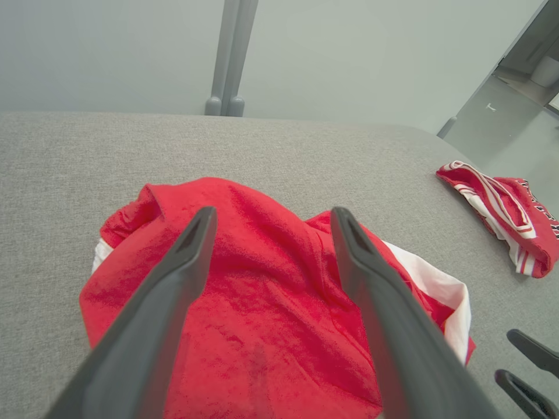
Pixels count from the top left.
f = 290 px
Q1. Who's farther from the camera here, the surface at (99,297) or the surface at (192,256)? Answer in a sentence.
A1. Measured from the camera, the farther of the surface at (99,297) and the surface at (192,256) is the surface at (99,297).

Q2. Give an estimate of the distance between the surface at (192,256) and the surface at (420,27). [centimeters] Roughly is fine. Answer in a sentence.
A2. The segment joining the surface at (192,256) and the surface at (420,27) has a length of 100 cm.

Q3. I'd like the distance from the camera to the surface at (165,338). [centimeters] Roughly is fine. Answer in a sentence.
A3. Looking through the camera, the surface at (165,338) is about 6 cm away.

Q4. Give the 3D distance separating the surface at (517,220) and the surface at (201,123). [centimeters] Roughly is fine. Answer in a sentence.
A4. The 3D distance between the surface at (517,220) and the surface at (201,123) comes to 45 cm.

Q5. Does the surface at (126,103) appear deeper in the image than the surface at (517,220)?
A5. yes

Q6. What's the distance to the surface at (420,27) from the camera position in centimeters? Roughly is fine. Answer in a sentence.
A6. The z-distance from the camera to the surface at (420,27) is 80 cm.

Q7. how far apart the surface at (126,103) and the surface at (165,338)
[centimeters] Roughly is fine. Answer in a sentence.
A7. As the crow flies, the surface at (126,103) to the surface at (165,338) is 70 cm.

